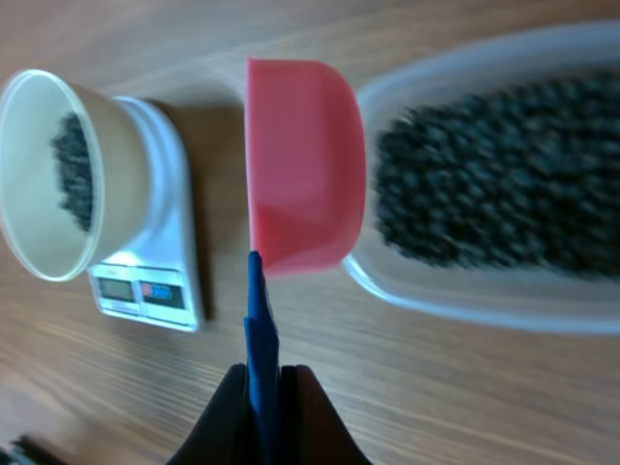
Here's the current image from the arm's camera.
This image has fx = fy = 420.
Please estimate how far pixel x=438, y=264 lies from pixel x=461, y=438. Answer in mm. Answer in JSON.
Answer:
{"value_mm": 133}
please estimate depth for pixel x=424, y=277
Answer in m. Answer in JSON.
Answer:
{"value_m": 0.230}
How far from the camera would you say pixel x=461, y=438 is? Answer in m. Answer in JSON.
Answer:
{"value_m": 0.285}
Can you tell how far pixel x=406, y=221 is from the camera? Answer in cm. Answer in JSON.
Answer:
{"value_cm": 24.0}
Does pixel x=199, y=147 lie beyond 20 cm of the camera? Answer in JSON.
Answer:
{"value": true}
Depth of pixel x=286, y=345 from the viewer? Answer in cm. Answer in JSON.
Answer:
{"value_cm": 34.7}
